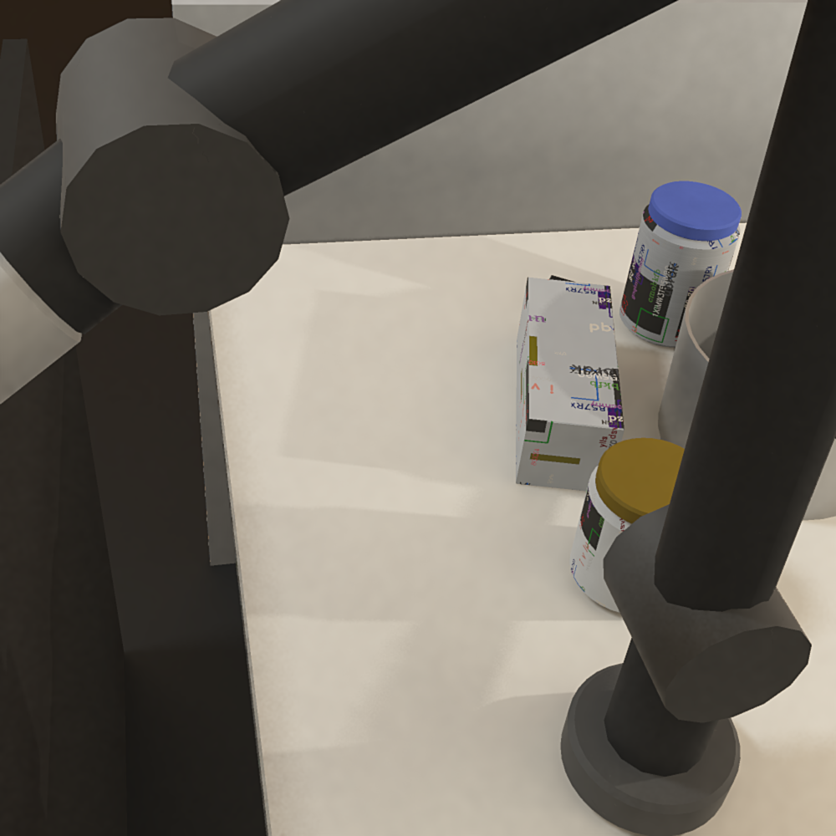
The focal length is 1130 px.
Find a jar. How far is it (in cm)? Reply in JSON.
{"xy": [677, 256], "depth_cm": 100.9}
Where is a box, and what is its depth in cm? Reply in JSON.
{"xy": [565, 384], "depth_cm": 91.3}
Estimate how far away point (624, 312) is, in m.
1.09
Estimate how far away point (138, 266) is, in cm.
43.3
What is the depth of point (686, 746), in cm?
67.5
